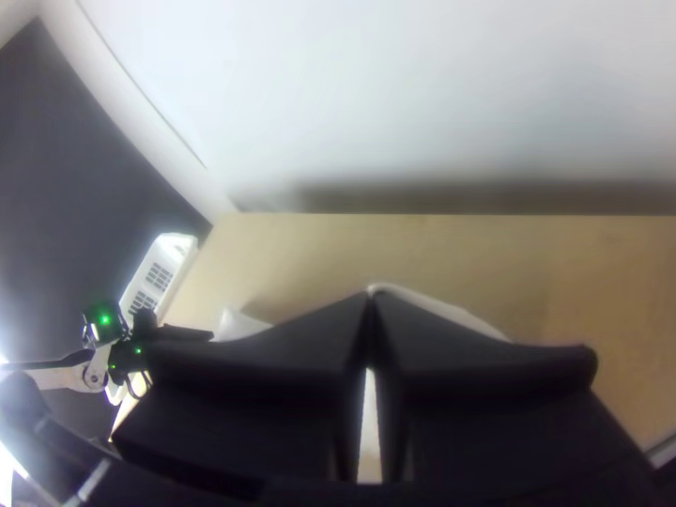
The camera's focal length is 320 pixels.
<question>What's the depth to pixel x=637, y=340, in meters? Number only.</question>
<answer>0.231</answer>
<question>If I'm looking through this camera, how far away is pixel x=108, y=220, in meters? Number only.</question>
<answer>1.401</answer>
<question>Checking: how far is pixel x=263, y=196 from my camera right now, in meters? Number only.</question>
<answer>1.185</answer>
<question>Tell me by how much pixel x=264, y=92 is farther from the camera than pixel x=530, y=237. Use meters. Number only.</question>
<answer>0.309</answer>
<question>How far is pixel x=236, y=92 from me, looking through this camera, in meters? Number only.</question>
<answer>0.736</answer>
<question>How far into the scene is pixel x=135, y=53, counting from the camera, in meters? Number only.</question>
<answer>0.760</answer>
